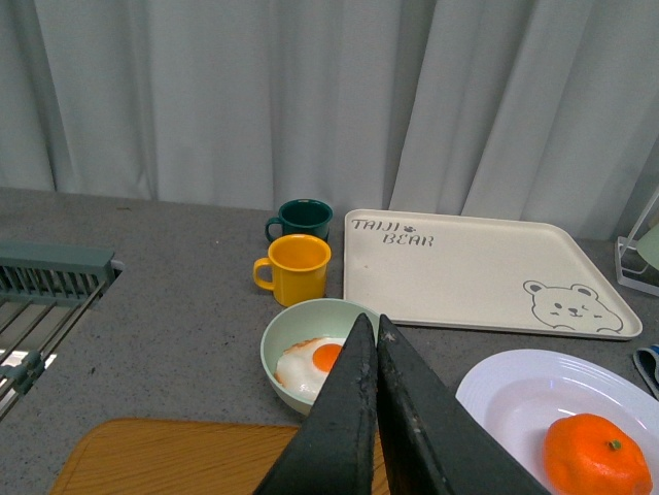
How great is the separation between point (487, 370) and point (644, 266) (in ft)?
1.29

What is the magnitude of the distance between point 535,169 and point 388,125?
0.807ft

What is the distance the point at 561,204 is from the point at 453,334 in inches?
13.80

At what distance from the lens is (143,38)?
589 mm

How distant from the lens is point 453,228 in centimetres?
69.8

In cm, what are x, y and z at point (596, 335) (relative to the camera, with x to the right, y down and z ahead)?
(32.5, 9.9, 49.4)

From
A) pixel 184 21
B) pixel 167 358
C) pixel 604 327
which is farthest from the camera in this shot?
pixel 184 21

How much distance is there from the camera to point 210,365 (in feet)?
1.41

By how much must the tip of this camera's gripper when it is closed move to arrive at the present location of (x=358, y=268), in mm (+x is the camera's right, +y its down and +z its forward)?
(33, 3, 486)

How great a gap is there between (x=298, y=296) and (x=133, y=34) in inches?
17.87

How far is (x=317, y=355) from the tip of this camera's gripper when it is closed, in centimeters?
32.5

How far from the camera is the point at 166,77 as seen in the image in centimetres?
60.8

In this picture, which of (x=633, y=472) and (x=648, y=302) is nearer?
(x=633, y=472)

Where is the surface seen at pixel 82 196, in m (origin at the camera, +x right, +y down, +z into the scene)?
(-0.444, -0.103, 0.737)

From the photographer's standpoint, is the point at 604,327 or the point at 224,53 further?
the point at 224,53

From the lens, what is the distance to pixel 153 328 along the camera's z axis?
47.2 centimetres

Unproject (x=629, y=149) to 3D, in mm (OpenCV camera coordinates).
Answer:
(455, -158, 615)

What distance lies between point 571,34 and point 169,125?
59.0cm

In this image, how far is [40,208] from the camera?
69.3 centimetres

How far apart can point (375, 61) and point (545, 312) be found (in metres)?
0.41

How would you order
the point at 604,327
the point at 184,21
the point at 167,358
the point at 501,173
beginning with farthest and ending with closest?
the point at 501,173 → the point at 184,21 → the point at 604,327 → the point at 167,358

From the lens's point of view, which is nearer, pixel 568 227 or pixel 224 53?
pixel 224 53

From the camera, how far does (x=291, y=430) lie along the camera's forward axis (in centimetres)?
36.1

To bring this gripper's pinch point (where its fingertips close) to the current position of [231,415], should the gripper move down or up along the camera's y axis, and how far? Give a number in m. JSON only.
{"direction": "down", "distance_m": 0.132}

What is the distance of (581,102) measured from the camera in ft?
1.93

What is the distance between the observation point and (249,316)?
497mm

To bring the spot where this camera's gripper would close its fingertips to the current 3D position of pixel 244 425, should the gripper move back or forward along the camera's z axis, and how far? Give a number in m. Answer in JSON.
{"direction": "forward", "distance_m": 0.262}
